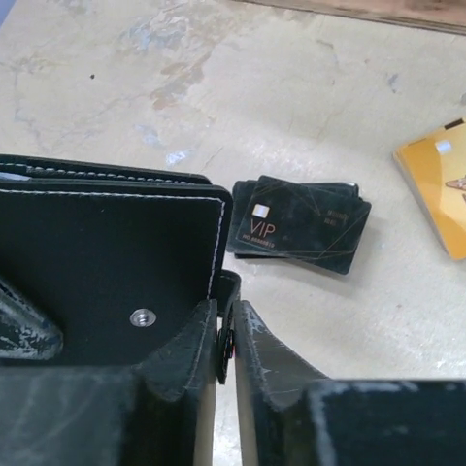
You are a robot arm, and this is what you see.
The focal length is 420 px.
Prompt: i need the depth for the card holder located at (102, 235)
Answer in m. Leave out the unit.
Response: 0.127

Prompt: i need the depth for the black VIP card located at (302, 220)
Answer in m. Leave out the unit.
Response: 0.302

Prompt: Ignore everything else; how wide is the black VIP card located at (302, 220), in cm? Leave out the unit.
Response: 5.3

